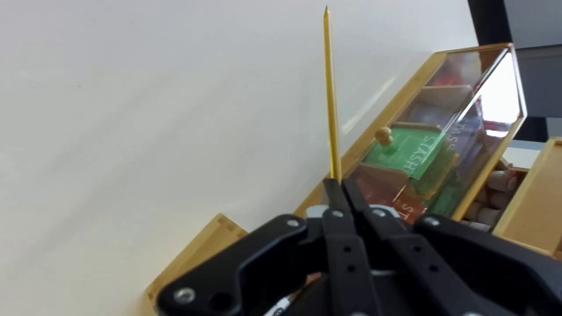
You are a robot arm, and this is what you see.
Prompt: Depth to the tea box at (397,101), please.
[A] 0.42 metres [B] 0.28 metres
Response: [A]

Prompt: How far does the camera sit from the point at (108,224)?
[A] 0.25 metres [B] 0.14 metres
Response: [A]

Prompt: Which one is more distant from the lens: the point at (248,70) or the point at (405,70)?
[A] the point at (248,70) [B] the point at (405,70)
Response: [B]

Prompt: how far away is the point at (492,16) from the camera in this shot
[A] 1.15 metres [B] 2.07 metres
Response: [B]

